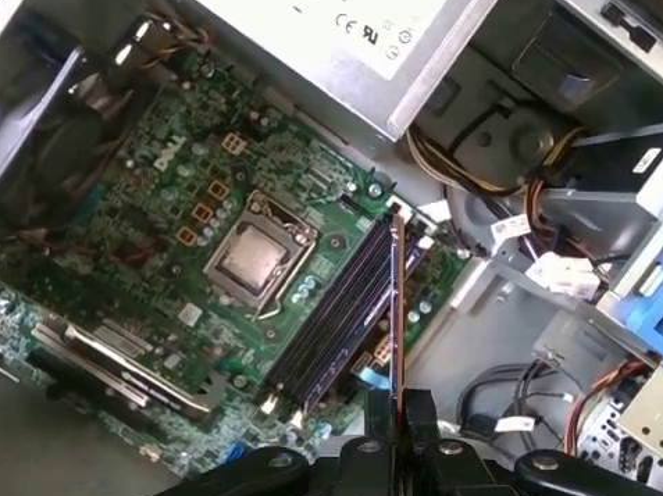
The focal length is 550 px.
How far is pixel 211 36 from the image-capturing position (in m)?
0.293

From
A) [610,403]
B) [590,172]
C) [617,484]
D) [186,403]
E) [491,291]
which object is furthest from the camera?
[491,291]

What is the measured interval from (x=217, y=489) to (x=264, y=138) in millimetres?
282

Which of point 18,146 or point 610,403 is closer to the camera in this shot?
point 18,146

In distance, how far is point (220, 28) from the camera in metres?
0.242

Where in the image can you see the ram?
(395, 306)

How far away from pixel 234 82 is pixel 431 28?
0.176 meters

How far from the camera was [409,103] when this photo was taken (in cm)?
21.4

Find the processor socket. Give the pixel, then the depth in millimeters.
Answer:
(253, 257), 360 millimeters

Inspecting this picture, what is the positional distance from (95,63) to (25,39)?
2.5cm

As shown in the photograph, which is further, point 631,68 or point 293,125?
point 293,125

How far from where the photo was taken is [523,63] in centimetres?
21.3

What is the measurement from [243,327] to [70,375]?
0.394ft

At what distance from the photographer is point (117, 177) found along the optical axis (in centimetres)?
36.0

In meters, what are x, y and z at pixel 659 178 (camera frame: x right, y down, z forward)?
(0.133, -0.028, 0.215)

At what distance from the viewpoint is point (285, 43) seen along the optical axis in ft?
0.695

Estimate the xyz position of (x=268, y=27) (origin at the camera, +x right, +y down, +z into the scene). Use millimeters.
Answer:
(-24, -85, 211)

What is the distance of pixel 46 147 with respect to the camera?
0.239 meters

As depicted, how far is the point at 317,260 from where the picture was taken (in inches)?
14.37
